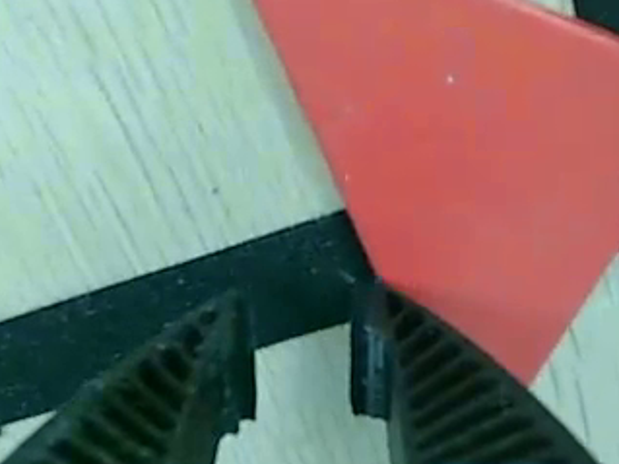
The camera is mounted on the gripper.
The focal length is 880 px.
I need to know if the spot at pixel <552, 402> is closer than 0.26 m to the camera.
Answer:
Yep
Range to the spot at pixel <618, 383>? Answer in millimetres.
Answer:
143 mm
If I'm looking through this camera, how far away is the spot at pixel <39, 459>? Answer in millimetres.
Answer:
95 mm
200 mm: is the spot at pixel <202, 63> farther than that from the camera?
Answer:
Nope
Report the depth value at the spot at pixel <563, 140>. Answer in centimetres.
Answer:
11.8 cm
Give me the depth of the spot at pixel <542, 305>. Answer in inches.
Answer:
5.1 in
